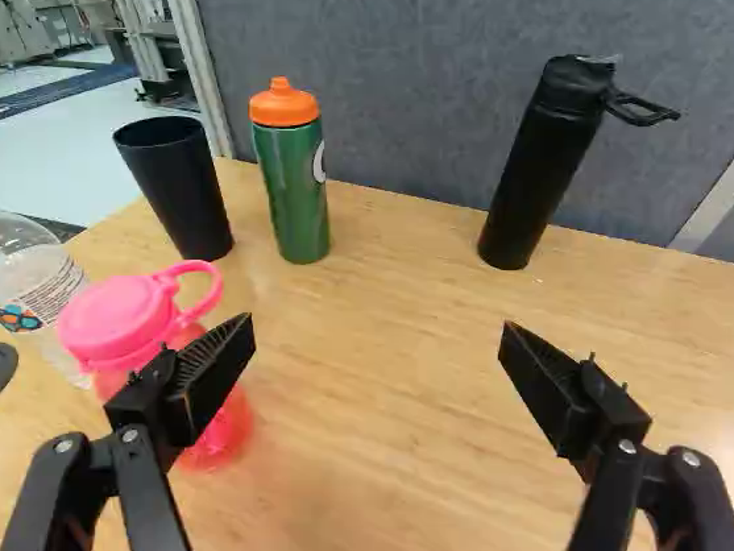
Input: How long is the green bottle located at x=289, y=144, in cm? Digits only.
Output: 22.2
